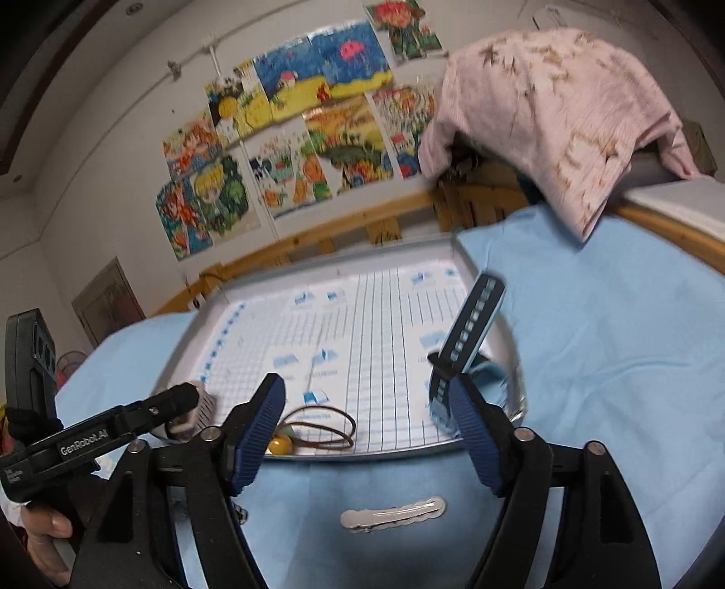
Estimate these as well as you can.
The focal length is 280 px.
Query: Checking: how far is the tray at pixel (510,363) from my camera right now?
(A) 7.9 cm (B) 16.5 cm
Result: B
Query: Which is closer: the silver hair clip at pixel (392,512), the spot at pixel (478,214)?
(A) the spot at pixel (478,214) (B) the silver hair clip at pixel (392,512)
Result: B
Query: quick q: the spot at pixel (573,197) farther from cam than the spot at pixel (227,236)?
(A) No (B) Yes
Result: A
Query: The spot at pixel (483,312) is how far from the camera?
(A) 12.5 cm (B) 3.5 cm (C) 23.8 cm (D) 6.6 cm
Result: A
Query: Quick sanity check: the spot at pixel (534,227) more than 60 cm out from the camera?
(A) No (B) Yes
Result: A
Query: If you stretched a string from the tray at pixel (510,363) straight to the silver hair clip at pixel (392,512), how long would it be?
(A) 11.8 cm (B) 5.7 cm (C) 24.8 cm
Result: A
Query: i need the depth for the spot at pixel (208,181)
(A) 168.2 cm (B) 97.9 cm (C) 289.2 cm
Result: B
